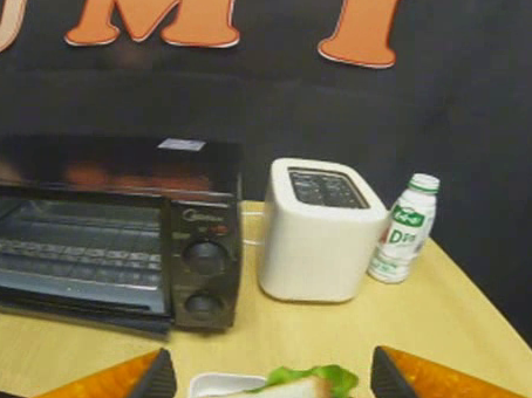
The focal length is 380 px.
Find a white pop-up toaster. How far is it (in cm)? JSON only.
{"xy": [318, 233], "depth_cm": 40.9}
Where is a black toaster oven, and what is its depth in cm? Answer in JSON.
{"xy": [89, 239], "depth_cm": 49.3}
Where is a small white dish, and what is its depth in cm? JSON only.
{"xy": [216, 388], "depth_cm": 32.9}
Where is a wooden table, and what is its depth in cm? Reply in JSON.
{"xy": [324, 338], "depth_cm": 42.1}
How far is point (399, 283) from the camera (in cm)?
54.3
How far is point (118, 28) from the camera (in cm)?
67.9
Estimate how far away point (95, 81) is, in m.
0.737
